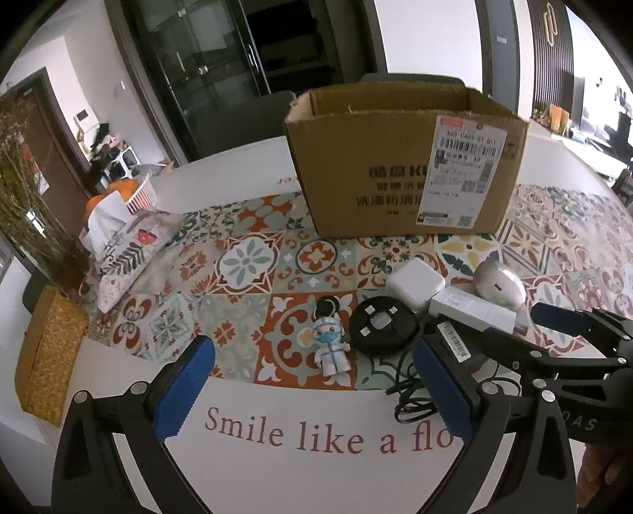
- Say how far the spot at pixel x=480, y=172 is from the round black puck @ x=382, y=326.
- 175 mm
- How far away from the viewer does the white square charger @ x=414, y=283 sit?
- 200 mm
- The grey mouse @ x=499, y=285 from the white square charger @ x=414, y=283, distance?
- 86 mm
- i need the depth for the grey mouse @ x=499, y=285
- 176 mm
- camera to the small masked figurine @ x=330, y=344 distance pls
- 193 mm
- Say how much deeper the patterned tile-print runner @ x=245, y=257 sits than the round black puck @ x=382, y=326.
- 124 mm
